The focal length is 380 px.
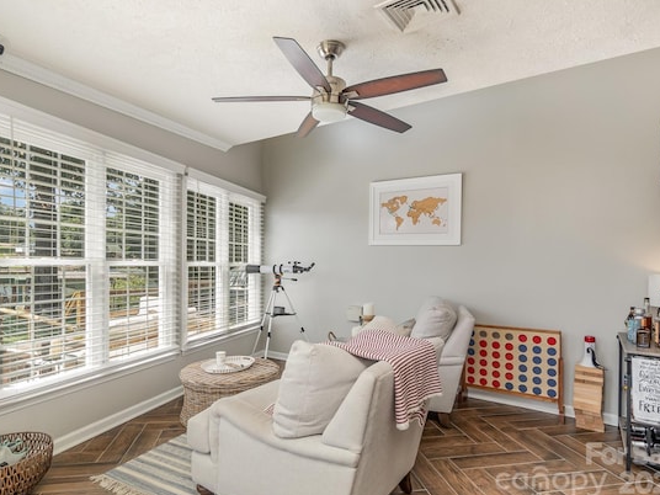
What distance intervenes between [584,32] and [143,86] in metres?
2.87

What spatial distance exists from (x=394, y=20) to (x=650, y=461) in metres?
3.11

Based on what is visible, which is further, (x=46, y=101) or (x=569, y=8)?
(x=46, y=101)

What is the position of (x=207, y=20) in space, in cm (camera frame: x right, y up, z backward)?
(-65, 121, -204)

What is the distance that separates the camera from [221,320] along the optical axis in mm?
4344

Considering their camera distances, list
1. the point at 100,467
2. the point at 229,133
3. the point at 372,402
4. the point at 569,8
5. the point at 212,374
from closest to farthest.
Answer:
1. the point at 372,402
2. the point at 569,8
3. the point at 100,467
4. the point at 212,374
5. the point at 229,133

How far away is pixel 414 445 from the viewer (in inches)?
83.9

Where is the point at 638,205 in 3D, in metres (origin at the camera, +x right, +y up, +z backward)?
(2.55, 0.35, -3.27)

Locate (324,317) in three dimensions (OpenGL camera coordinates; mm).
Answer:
(-75, -860, -4723)

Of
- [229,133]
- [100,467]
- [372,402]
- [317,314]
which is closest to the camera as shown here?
[372,402]

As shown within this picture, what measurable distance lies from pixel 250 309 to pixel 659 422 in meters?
3.96

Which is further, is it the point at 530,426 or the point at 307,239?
the point at 307,239

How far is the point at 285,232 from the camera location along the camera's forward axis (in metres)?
4.99

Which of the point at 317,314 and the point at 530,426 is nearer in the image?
the point at 530,426

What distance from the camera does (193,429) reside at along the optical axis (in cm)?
197

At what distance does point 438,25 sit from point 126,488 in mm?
3160

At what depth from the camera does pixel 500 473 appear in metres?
2.50

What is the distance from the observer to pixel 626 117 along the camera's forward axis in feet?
10.8

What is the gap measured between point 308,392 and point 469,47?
7.06 feet

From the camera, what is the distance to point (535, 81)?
3635 millimetres

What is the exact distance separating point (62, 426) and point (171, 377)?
1.04 metres

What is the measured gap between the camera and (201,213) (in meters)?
4.06

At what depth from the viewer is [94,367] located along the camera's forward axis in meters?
2.92
